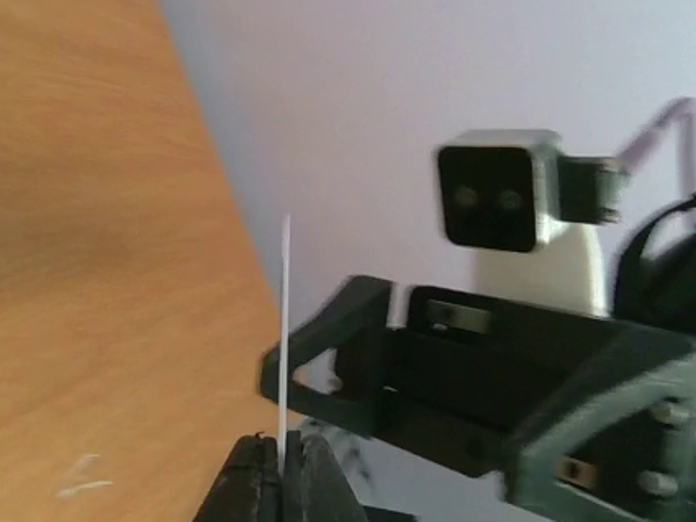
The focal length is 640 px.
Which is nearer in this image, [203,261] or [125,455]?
[125,455]

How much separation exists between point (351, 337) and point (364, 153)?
0.52m

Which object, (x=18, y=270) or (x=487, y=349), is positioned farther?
(x=18, y=270)

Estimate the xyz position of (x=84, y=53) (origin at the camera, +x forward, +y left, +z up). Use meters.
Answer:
(0.577, 0.249, 0.197)

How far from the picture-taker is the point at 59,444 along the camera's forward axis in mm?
401

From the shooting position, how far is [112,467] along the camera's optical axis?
437mm

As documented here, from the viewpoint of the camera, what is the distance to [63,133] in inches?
20.05

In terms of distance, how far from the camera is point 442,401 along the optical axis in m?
0.26

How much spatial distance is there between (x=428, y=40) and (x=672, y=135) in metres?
0.27

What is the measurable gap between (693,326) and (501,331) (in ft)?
0.30

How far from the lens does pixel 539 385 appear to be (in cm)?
23.6

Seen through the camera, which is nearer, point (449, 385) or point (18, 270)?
point (449, 385)

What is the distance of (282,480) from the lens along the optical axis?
0.268ft

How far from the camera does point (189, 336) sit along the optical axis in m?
0.58

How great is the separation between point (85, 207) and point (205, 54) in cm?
36.2

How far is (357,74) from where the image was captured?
744 mm

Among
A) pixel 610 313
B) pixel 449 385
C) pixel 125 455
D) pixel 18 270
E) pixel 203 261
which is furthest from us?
pixel 203 261

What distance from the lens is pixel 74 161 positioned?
1.673 ft

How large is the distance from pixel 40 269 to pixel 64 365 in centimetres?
7.1

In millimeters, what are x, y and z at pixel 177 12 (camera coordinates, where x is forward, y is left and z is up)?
(797, 219, 321)

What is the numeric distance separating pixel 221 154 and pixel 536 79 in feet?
1.23

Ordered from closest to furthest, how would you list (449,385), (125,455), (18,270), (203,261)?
(449,385)
(18,270)
(125,455)
(203,261)

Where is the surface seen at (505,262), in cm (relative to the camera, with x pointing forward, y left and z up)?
(25.7, -6.0, 0.0)
